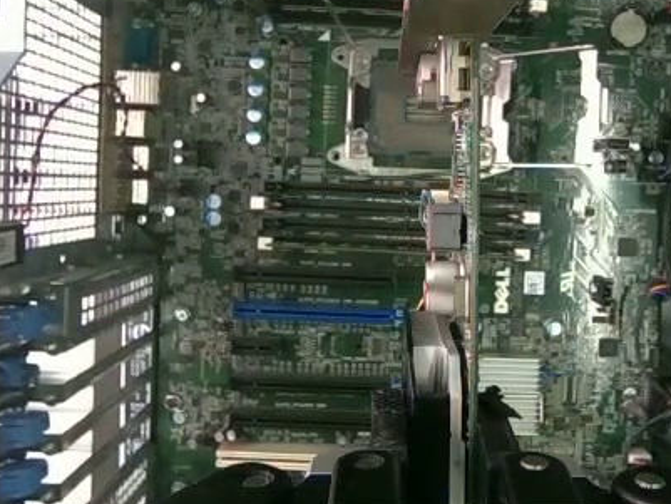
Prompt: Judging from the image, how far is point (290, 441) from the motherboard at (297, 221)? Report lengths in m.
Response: The distance separating point (290, 441) and the motherboard at (297, 221) is roughly 0.125 m.

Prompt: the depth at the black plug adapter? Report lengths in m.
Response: I don't see the black plug adapter anywhere in the frame.

